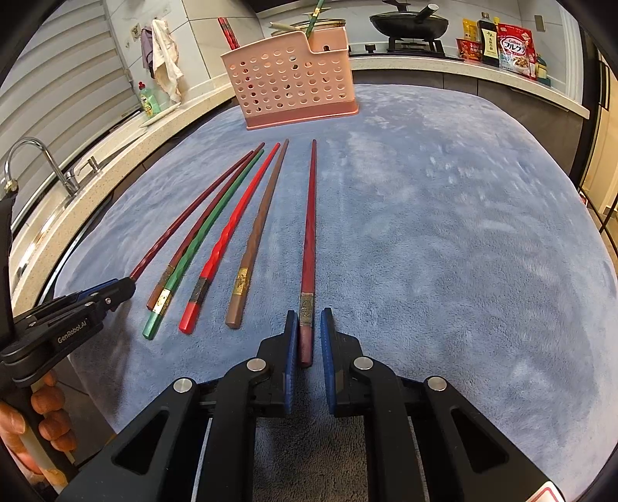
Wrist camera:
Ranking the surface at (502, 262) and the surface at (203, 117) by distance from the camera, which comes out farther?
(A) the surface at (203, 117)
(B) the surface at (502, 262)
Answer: (A)
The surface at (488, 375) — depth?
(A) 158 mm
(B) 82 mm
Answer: (B)
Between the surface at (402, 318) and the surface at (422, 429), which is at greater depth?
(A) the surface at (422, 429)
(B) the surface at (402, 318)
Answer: (B)
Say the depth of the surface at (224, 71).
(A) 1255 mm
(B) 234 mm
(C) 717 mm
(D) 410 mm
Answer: (C)
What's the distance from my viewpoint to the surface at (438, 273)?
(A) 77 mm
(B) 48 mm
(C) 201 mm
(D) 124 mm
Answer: (D)
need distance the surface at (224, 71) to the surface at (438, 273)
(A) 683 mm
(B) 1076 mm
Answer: (B)
